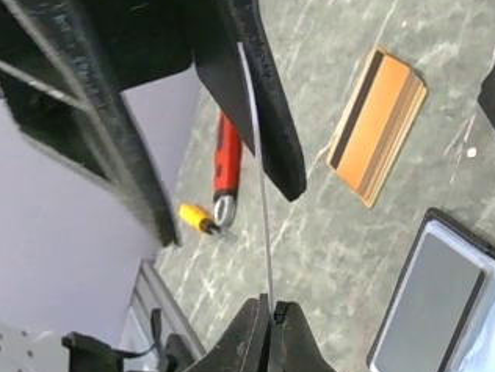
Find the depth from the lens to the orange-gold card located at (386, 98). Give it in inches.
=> About 17.3 inches from the camera.
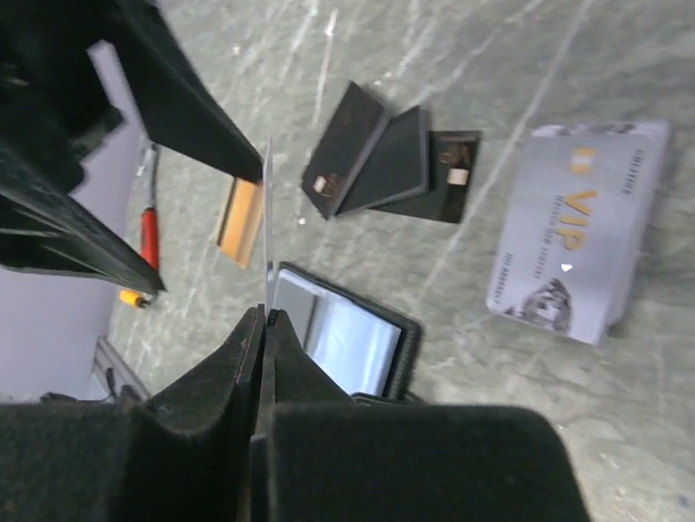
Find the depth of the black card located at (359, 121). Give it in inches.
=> About 13.7 inches from the camera.
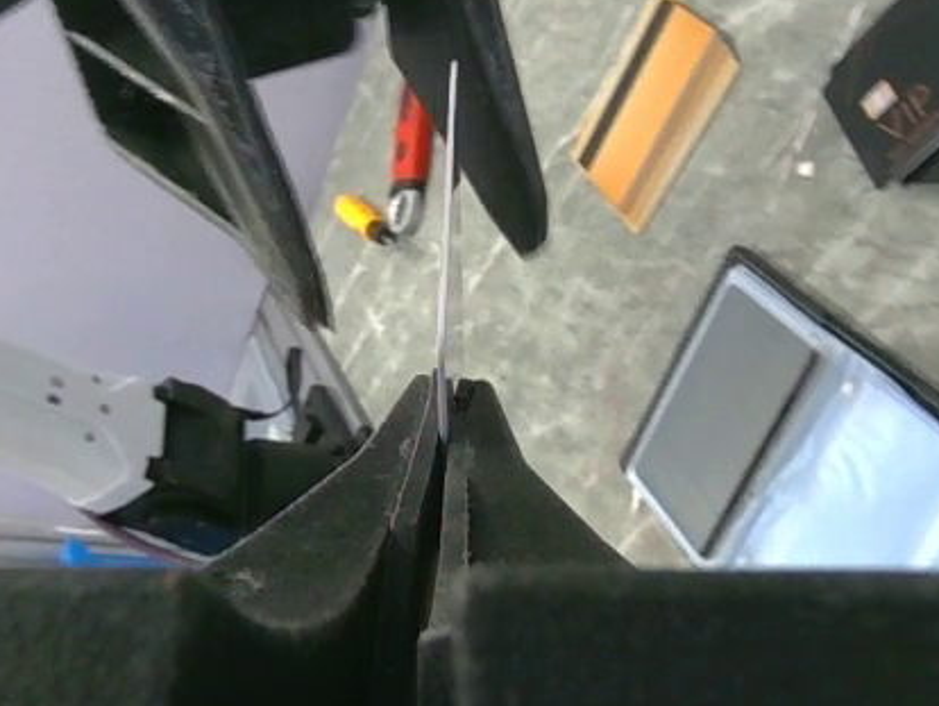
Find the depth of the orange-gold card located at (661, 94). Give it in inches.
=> About 16.9 inches from the camera.
